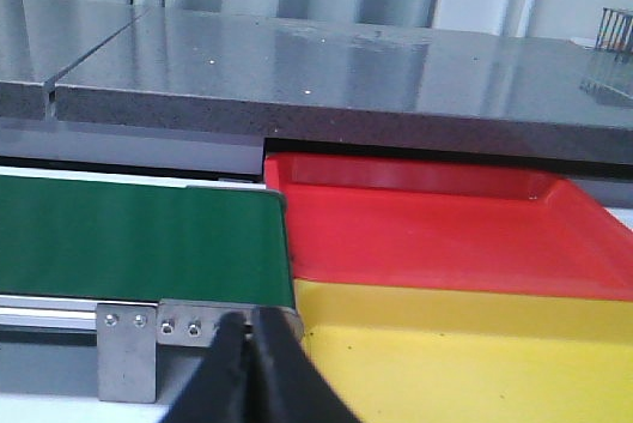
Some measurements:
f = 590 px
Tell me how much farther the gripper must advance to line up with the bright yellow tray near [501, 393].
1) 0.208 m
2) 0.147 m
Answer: 1
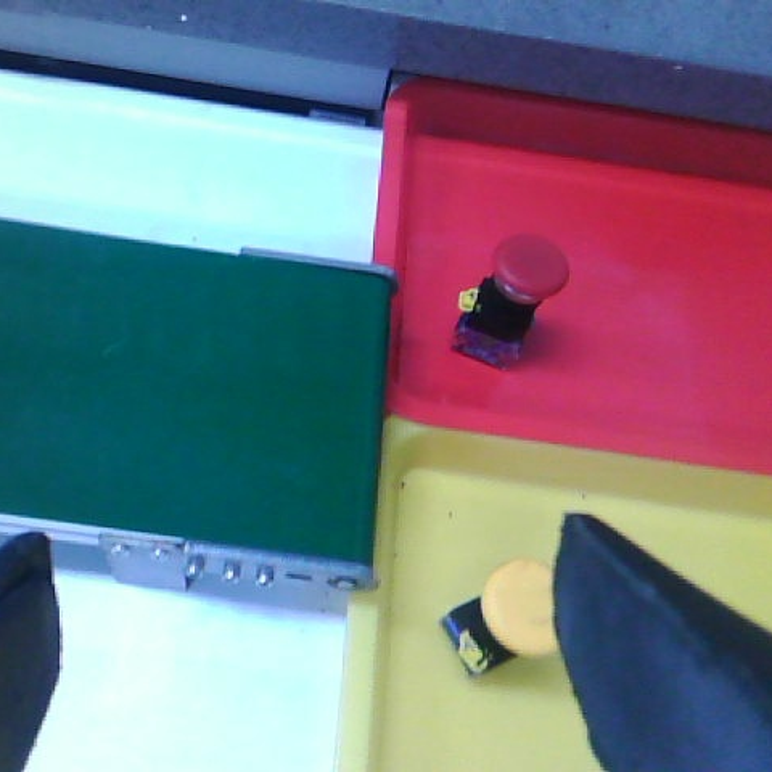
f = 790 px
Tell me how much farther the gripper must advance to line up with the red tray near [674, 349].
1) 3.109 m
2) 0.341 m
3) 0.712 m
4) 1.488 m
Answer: 2
